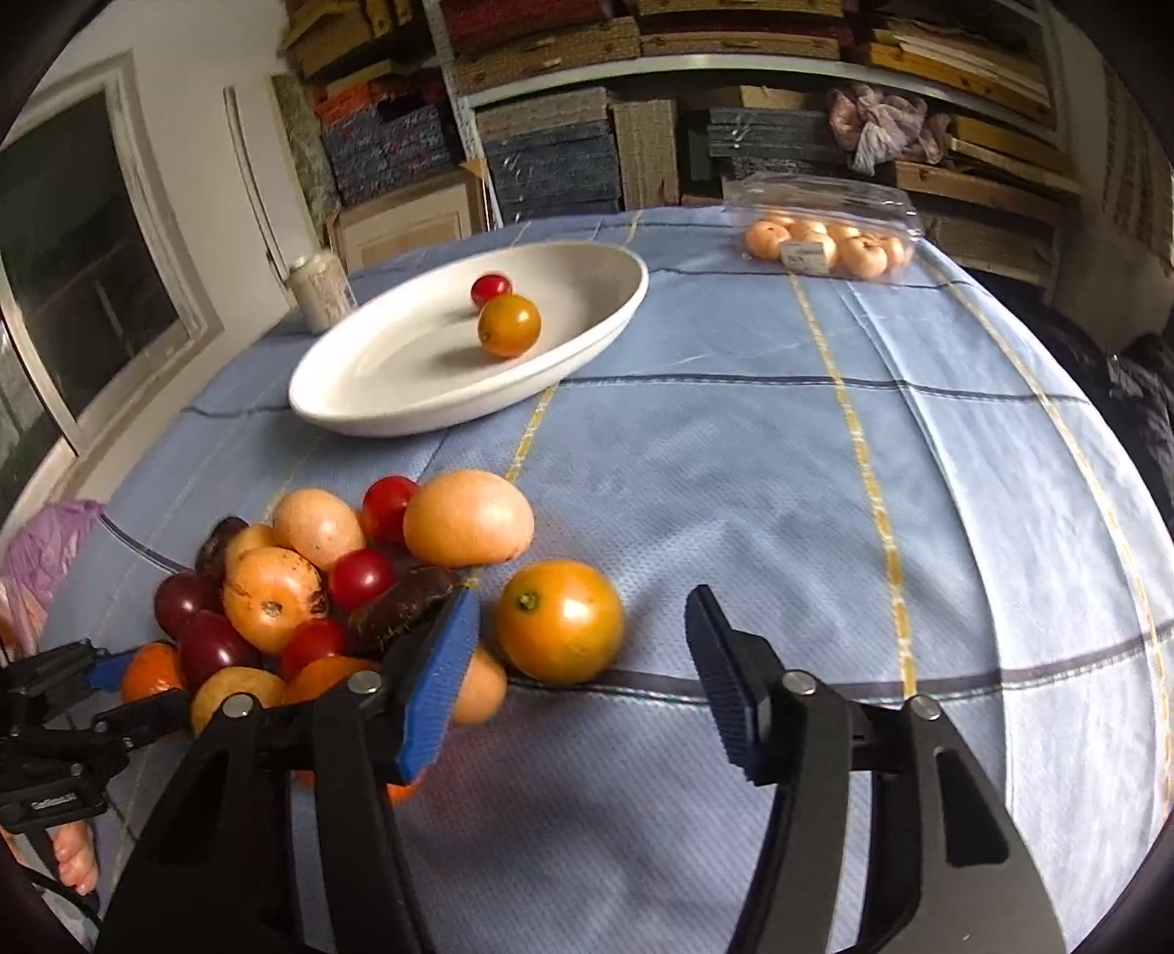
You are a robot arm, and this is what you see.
In the real world, how wide is the orange fruit at (560, 614)? (Unit: cm) Answer: Approximately 3.6 centimetres
Taking depth into account, what's the distance between the drink can at (320, 282) and the yellow-orange tomato at (511, 323)? (Unit: cm) Answer: Approximately 31.9 centimetres
Estimate how far from the lens the white plate at (405, 365) is. (Unit: cm) Answer: Approximately 30.3 centimetres
How far off is the orange fruit at (560, 614) from whoever took this picture? (Unit: cm) Answer: Approximately 11.8 centimetres
